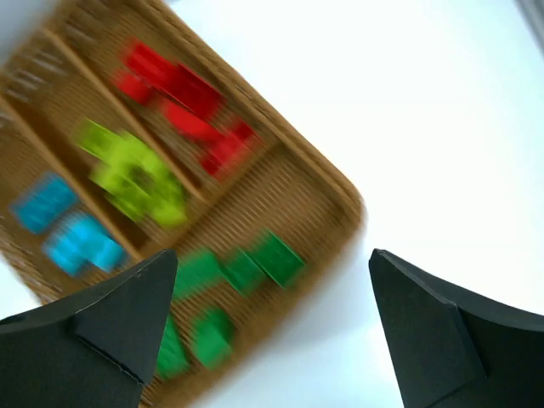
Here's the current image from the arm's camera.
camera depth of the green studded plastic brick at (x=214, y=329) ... 30.6 cm
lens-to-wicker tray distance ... 34.5 cm
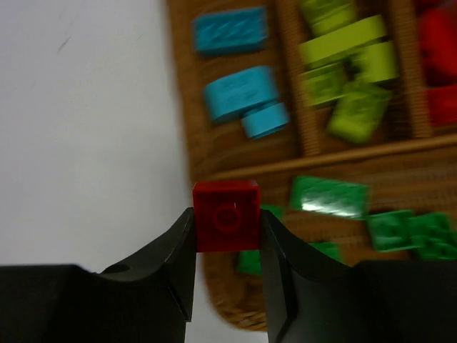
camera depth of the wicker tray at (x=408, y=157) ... 26.1 cm
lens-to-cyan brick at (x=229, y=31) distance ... 26.3 cm
